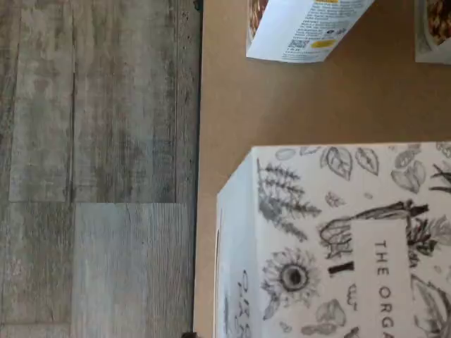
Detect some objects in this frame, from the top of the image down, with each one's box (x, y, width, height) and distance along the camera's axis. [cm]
- white food carton: [247, 0, 126, 63]; 25.9 cm
- white food carton: [415, 0, 36, 64]; 29.4 cm
- white food carton: [214, 142, 237, 196]; 11.2 cm

